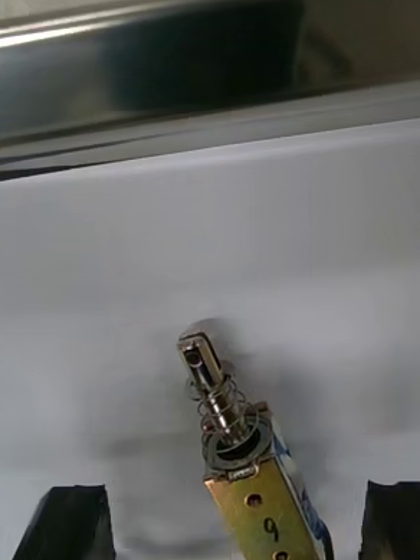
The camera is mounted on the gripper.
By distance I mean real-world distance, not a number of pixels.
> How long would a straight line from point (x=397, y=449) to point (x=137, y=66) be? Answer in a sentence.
The Euclidean distance from point (x=397, y=449) to point (x=137, y=66) measures 96 mm.
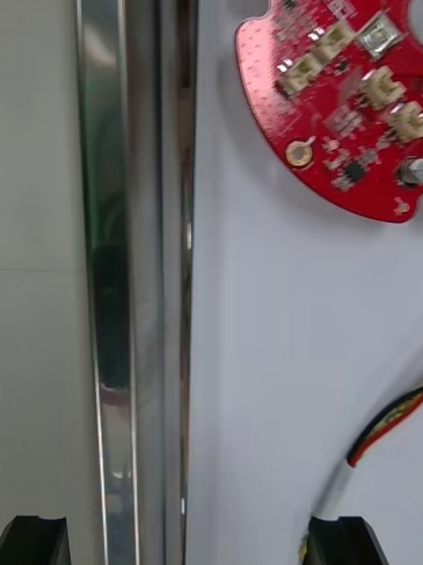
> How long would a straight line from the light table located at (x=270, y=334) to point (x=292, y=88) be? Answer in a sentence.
The Euclidean distance from the light table located at (x=270, y=334) to point (x=292, y=88) measures 73 mm.
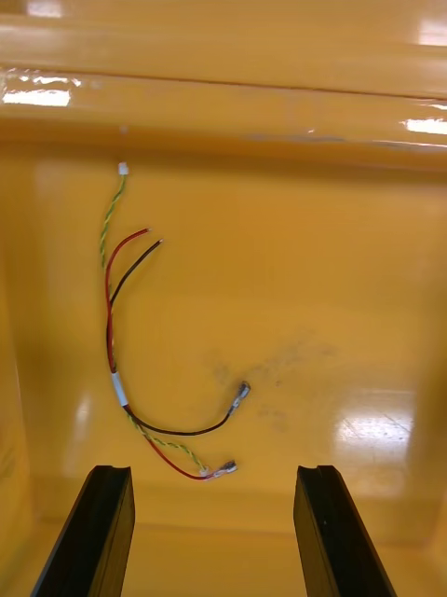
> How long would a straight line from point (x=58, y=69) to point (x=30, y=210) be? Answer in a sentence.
The Euclidean distance from point (x=58, y=69) to point (x=30, y=210) measures 98 mm.
